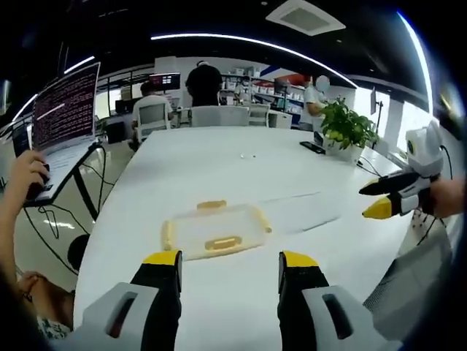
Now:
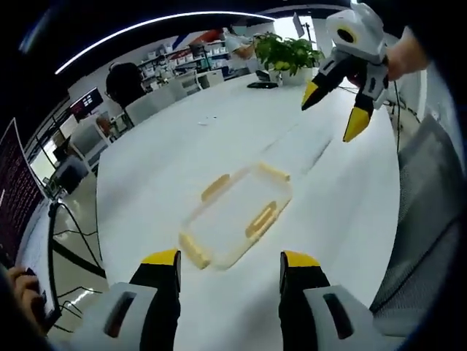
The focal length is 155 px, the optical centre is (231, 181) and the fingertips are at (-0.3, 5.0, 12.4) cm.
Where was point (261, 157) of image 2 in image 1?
[261, 205]
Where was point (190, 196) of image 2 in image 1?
[192, 202]
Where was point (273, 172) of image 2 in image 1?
[261, 219]
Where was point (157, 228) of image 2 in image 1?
[155, 209]
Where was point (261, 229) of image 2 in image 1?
[219, 251]
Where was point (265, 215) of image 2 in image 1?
[227, 242]
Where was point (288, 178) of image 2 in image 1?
[269, 230]
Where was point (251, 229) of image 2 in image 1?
[210, 245]
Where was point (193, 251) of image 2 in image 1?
[165, 235]
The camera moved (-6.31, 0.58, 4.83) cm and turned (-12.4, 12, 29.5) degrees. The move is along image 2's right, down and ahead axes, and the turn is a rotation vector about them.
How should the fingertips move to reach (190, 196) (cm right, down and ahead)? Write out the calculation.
In image 1: (192, 202)
Lens distortion: small
With the camera's turn undone = (192, 202) rotated by (12.4, -12, -29.5) degrees = (166, 196)
Disparity in x = 166 - 190 = -24 px
Pixels from centre = 166 - 231 = -65 px
Depth = (focal length * move right - pixels from centre * move ahead) / disparity = (155 * (-6.31) - (-65) * 4.83) / (-24) = (-978.05 - (-313.95)) / (-24) = -664.1 / (-24) = 27.7 cm
Right of the camera ~ -7.5 cm
Down from the camera ~ 2.8 cm
From the fingertips = (right, down, depth) - fingertips = (-7.5, 2.8, 27.7) - (-0.3, 5.0, 12.4) = (-7.2, -2.2, 15.3) cm
Between the fingers? no
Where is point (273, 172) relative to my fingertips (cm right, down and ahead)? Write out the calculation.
In image 1: (261, 219)
Lens distortion: small
With the camera's turn undone = (261, 219) rotated by (12.4, -12, -29.5) degrees = (235, 175)
Disparity in x = 235 - 273 = -38 px
Pixels from centre = 235 - 231 = 4 px
Depth = (focal length * move right - pixels from centre * move ahead) / disparity = (155 * (-6.31) - 4 * 4.83) / (-38) = (-978.05 - 19.32) / (-38) = -997.37 / (-38) = 26.2 cm
Right of the camera ~ 7.3 cm
Down from the camera ~ -1.5 cm
From the fingertips = (right, down, depth) - fingertips = (7.3, -1.5, 26.2) - (-0.3, 5.0, 12.4) = (7.6, -6.5, 13.8) cm
Between the fingers? no
